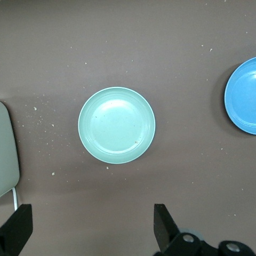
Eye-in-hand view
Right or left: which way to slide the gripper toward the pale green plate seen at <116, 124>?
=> right
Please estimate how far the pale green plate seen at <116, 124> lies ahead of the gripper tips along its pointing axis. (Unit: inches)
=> 15.1
